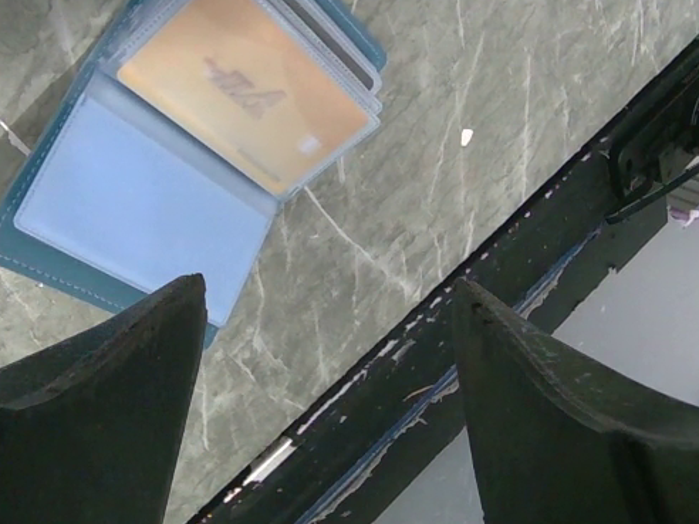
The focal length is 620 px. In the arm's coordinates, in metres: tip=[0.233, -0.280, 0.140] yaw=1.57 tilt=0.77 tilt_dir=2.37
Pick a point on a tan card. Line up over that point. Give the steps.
Tan card: pixel (222, 71)
Where the gripper would land: (176, 178)
Error right in the image ~ 0.018 m
Error up in the image ~ 0.040 m
Image right, in the arm's axes = (cos(yaw), sin(yaw)) = (cos(1.57), sin(1.57)) = (0.001, 1.000)
Image up, in the arm's axes = (-sin(yaw), cos(yaw)) = (-1.000, 0.001)
Move = error right * image right + error up * image up = 0.018 * (0.001, 1.000) + 0.040 * (-1.000, 0.001) = (-0.040, 0.018) m
New position = tip + move = (0.233, -0.280) + (-0.040, 0.018) = (0.193, -0.262) m
Length of the move = sqrt((-0.040)**2 + 0.018**2) = 0.044 m
Lined up already (within 0.02 m)? 0.044 >= 0.02, so no
